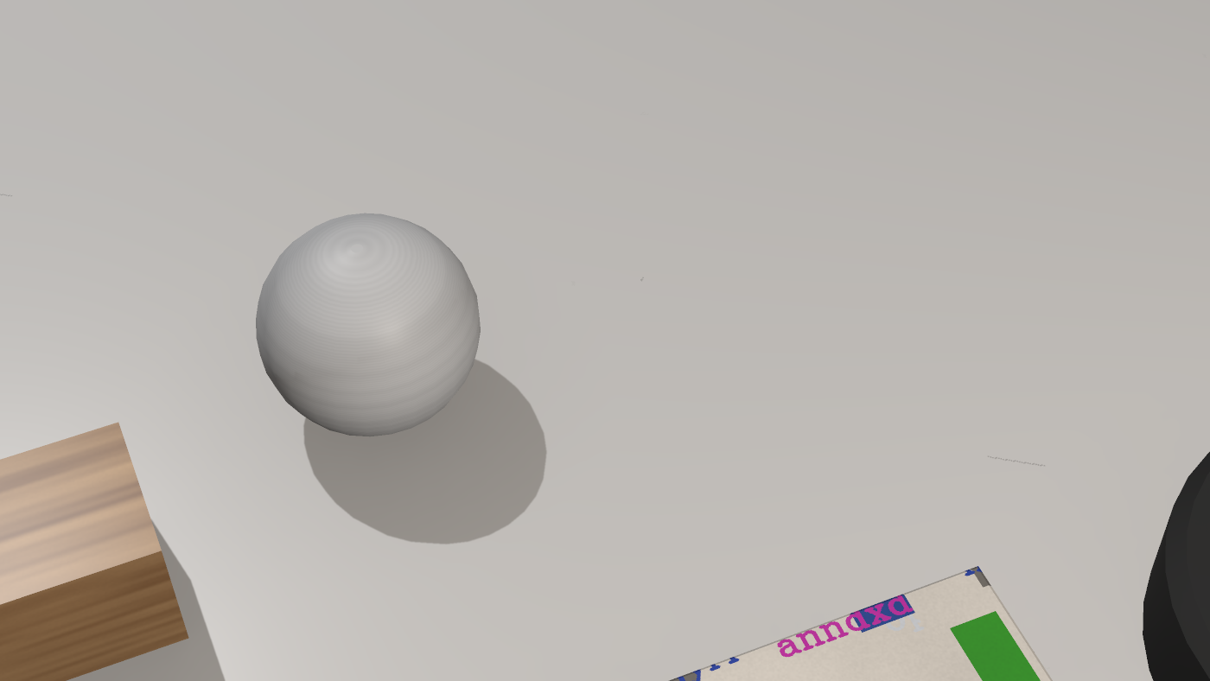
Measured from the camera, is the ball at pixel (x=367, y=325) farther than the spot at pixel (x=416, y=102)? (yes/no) no
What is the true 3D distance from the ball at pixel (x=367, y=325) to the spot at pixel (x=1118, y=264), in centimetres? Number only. 21.6
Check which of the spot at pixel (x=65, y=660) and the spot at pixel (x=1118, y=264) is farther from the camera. spot at pixel (x=1118, y=264)
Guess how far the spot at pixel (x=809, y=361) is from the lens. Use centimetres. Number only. 54.0
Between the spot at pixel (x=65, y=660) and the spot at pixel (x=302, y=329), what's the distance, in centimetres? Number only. 9.6
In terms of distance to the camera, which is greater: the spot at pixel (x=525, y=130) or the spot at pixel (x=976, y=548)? spot at pixel (x=525, y=130)
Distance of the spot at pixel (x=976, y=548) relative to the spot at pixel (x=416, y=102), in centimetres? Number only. 22.2
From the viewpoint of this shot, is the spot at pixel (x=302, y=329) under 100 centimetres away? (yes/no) yes
